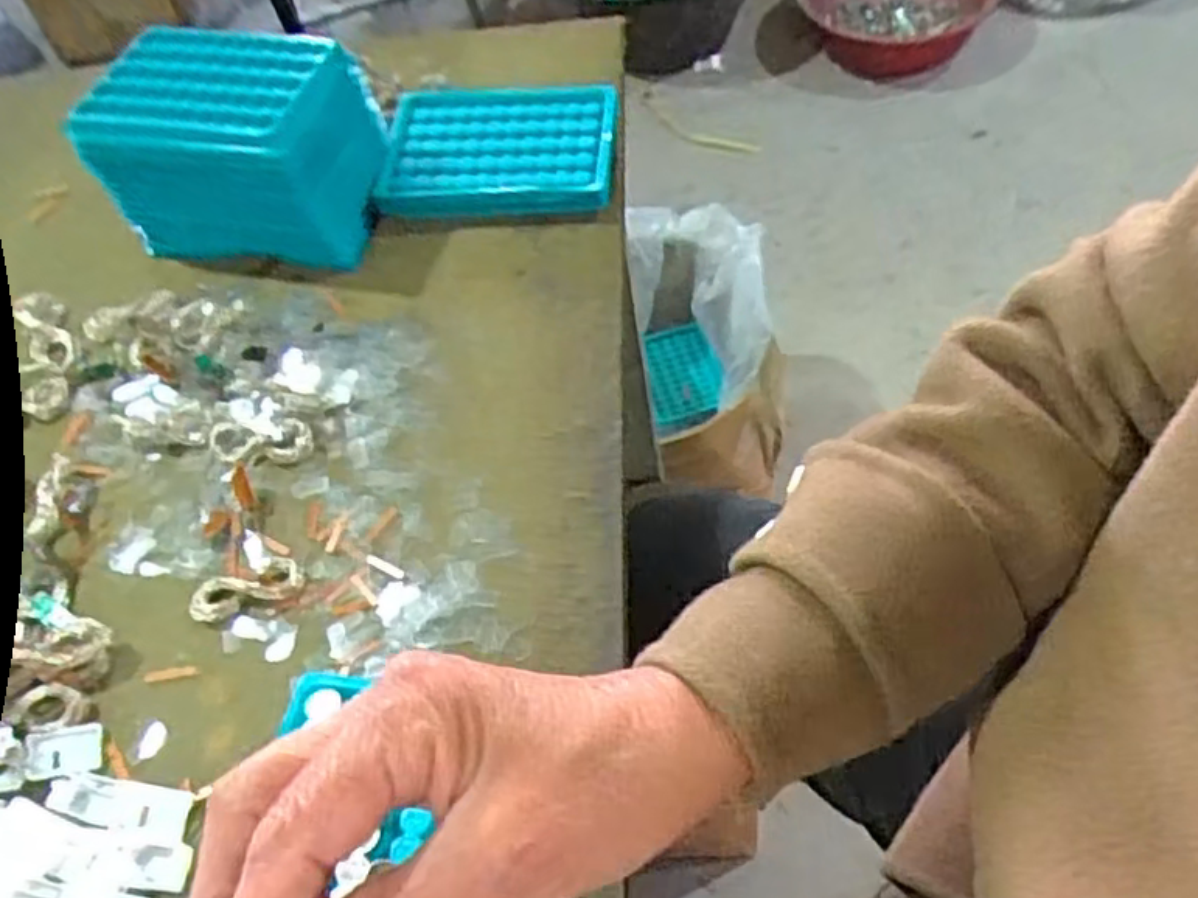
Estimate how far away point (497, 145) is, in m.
0.55
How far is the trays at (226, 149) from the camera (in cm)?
52.9
